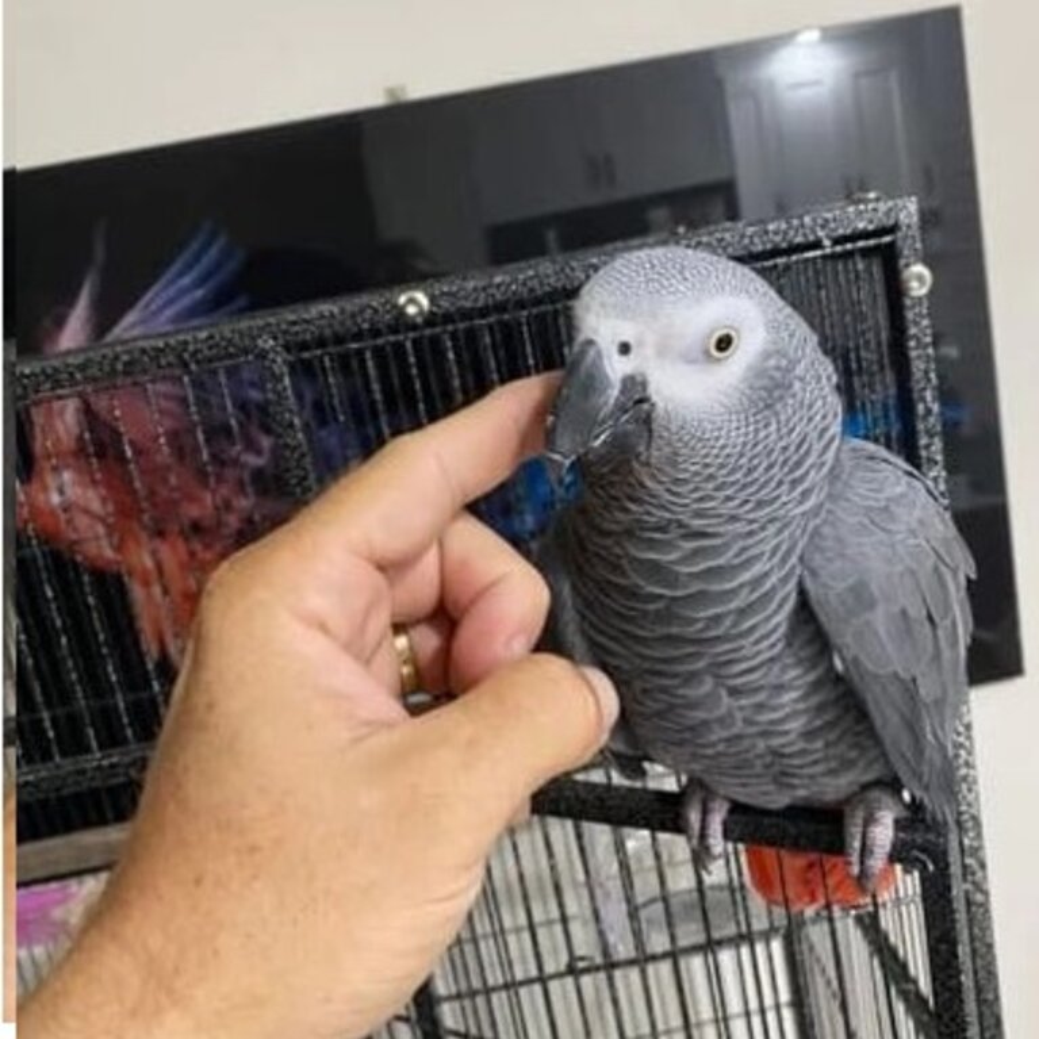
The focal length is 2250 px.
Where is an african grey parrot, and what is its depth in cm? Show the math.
Location: (751, 560)
Endpoints: (621, 257), (881, 869)
Apparent size = √((881 − 621)² + (869 − 257)²) = 665 px
True size ≈ 20.8 cm
Distance from the camera = focal length × true size ÷ apparent size = 2250 × 20.8 ÷ 665 = 70.4 cm
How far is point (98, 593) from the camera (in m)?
1.020
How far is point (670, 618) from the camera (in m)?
0.717
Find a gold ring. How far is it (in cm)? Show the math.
Location: (406, 662)
Endpoints: (399, 625), (411, 694)
Apparent size = √((411 − 399)² + (694 − 625)²) = 70 px
True size ≈ 2.0 cm
Distance from the camera = focal length × true size ÷ apparent size = 2250 × 2.0 ÷ 70 = 64.3 cm
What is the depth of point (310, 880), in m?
0.521
